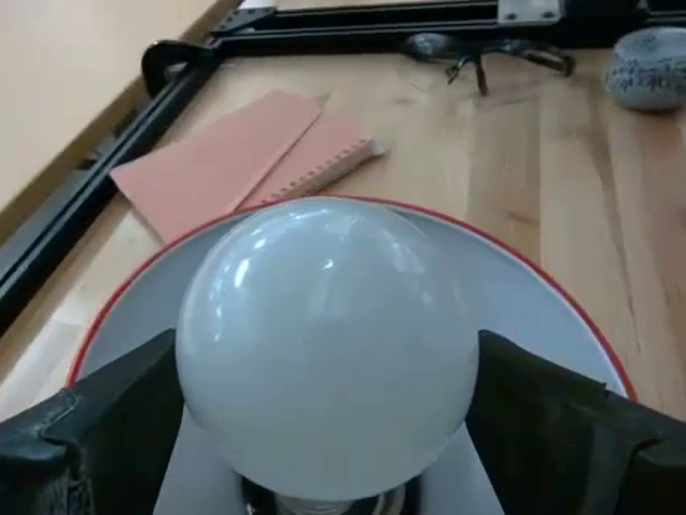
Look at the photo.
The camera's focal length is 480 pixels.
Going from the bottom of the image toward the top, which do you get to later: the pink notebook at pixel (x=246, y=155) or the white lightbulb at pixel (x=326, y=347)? the pink notebook
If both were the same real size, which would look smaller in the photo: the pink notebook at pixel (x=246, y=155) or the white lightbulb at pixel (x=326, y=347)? the pink notebook
